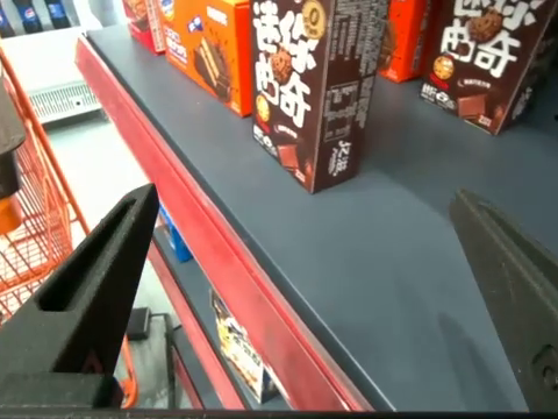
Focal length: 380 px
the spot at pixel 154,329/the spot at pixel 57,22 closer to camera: The spot at pixel 154,329.
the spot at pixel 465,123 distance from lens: 37.7 centimeters.
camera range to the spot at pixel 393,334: 21.9 centimeters.
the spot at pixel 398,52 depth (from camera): 42.9 centimeters.
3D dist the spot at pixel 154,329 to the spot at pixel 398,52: 97.2 centimeters.
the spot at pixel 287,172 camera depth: 32.2 centimeters.
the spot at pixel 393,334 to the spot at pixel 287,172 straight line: 15.7 centimeters.
